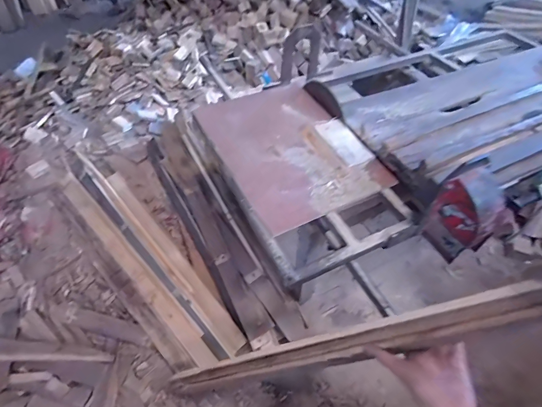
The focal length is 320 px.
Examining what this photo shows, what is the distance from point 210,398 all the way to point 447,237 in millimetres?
999

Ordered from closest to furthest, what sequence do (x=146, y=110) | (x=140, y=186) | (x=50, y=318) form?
(x=50, y=318)
(x=140, y=186)
(x=146, y=110)

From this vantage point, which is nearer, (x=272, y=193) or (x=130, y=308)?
(x=272, y=193)

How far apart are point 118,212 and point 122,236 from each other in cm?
11.4

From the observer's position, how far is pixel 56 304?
52.14 inches

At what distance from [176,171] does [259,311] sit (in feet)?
2.496

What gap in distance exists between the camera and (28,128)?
1723 millimetres

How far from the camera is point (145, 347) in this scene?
1.309 m

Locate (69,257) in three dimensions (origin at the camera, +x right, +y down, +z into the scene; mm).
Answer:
(-875, 235, 1393)

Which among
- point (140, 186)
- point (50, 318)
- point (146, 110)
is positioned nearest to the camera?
point (50, 318)

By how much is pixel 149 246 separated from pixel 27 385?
0.634 m

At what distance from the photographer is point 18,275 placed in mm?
1376

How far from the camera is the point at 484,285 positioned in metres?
1.529

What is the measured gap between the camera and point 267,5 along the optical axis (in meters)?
2.433

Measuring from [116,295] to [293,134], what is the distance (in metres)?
1.001

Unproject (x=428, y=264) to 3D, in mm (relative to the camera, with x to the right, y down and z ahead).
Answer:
(776, 300, 1579)

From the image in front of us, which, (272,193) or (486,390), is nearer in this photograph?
(272,193)

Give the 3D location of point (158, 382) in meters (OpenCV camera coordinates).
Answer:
(-0.429, 0.683, 1.223)

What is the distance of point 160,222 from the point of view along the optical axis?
5.103 ft

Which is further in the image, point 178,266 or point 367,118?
point 178,266

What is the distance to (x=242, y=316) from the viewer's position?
124.6 cm

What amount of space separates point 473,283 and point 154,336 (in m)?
1.456

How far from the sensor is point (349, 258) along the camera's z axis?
2.432 feet
